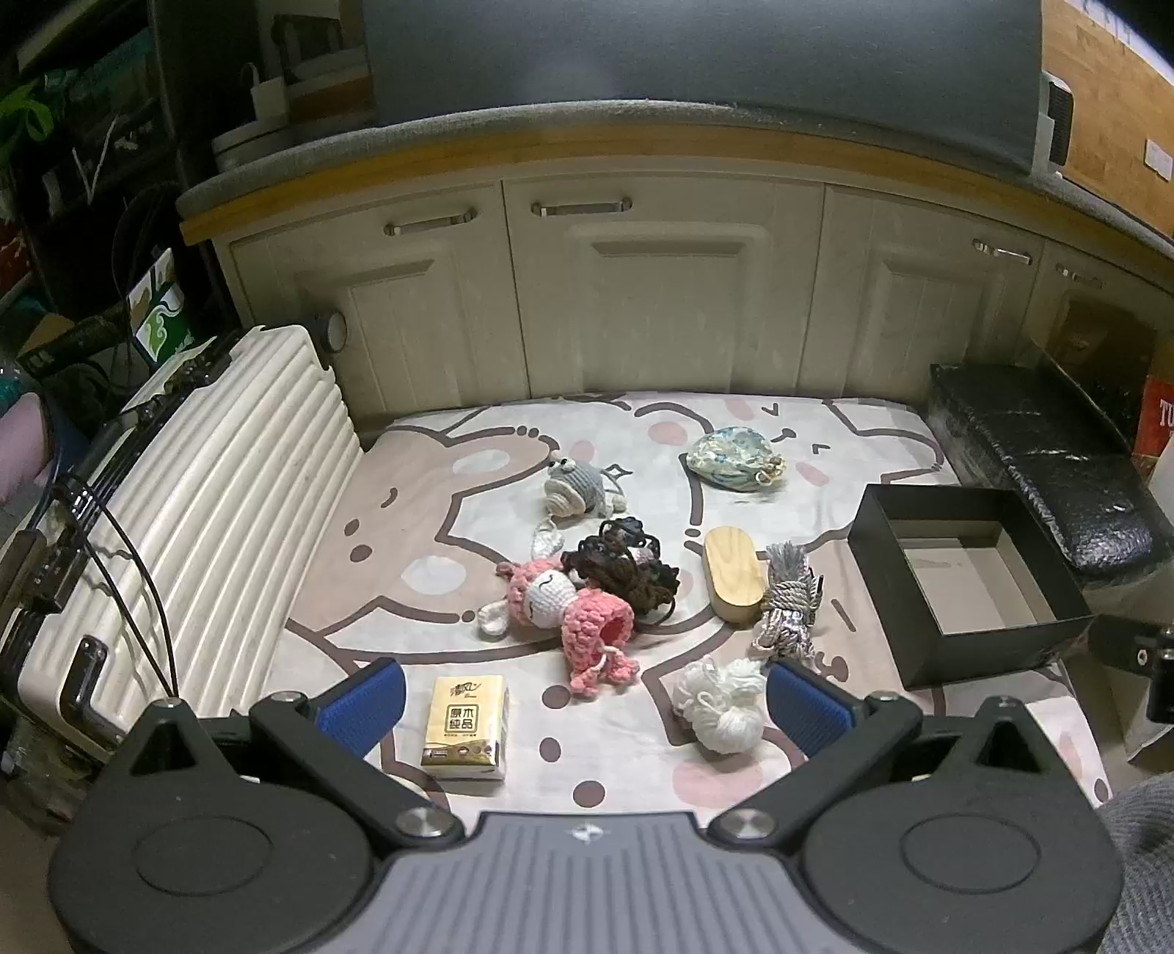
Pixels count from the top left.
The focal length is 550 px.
<question>Would the tissue pack lead if the patterned pouch and the tissue pack got reeled in toward the camera together?
(1) no
(2) yes</question>
<answer>(2) yes</answer>
<question>Would a robot be mistaken if it reported that the tissue pack appears right of the patterned pouch in the camera image?
(1) yes
(2) no</question>
<answer>(1) yes</answer>
<question>When swapping the patterned pouch and the tissue pack, which object travels toward the right of the frame: the tissue pack or the patterned pouch?
(1) the tissue pack
(2) the patterned pouch</question>
<answer>(1) the tissue pack</answer>
